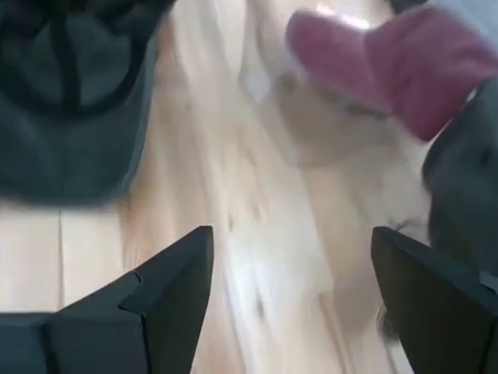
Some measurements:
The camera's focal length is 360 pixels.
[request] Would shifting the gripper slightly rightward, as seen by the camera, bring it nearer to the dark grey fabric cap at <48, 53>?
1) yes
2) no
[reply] 2
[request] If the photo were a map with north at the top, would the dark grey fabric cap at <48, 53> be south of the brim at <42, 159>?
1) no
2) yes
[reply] 1
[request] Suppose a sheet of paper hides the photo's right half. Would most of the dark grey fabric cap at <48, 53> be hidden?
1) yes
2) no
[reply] 2
